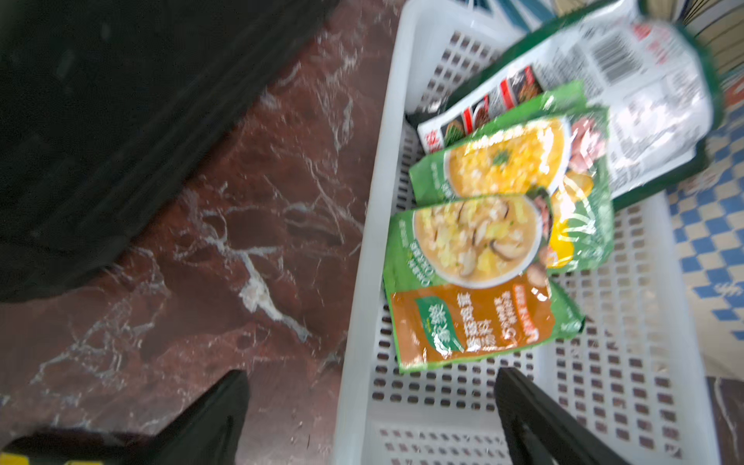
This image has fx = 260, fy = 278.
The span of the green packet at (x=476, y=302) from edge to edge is five inches.
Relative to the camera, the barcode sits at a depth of eight inches.
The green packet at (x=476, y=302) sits eight inches from the camera.
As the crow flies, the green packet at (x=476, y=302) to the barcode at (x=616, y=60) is eight inches.
